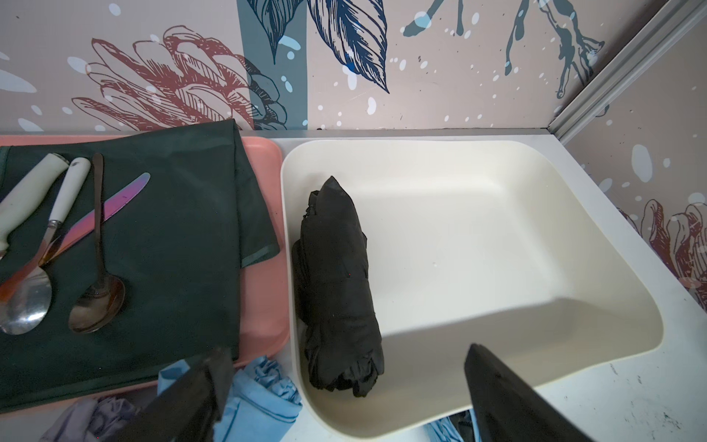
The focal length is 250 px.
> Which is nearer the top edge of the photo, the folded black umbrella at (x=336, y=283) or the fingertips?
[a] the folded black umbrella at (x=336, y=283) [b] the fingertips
a
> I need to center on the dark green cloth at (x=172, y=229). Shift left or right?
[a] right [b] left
b
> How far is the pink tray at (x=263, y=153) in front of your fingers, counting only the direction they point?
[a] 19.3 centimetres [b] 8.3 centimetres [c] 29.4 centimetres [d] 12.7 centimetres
c
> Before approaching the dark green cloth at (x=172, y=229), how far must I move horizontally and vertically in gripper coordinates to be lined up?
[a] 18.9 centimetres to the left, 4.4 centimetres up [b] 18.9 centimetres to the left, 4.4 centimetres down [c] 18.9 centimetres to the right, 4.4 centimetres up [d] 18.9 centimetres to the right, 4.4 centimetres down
b
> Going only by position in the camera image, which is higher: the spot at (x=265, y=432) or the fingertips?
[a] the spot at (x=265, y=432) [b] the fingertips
b
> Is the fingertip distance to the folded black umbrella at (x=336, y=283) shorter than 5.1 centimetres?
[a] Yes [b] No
b
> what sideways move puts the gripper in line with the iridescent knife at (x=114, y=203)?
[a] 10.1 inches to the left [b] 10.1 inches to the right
a
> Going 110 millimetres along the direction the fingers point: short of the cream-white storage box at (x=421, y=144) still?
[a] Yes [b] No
a
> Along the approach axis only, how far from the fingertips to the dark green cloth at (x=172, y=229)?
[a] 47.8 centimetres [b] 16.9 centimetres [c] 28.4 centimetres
b
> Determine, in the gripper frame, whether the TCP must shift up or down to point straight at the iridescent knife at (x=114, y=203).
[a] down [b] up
a
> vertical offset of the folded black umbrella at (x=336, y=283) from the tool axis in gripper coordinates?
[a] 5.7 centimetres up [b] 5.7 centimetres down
b
